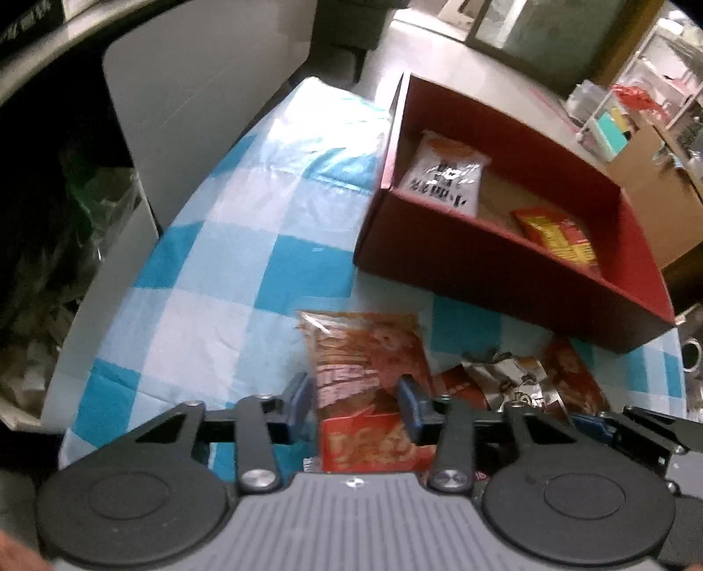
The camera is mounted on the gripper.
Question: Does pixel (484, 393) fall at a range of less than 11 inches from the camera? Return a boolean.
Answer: True

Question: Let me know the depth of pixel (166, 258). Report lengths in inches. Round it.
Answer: 8

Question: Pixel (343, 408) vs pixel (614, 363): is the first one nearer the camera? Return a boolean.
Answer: True

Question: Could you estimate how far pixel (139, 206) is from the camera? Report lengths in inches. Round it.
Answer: 10

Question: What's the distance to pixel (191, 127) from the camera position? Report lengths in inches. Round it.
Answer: 12

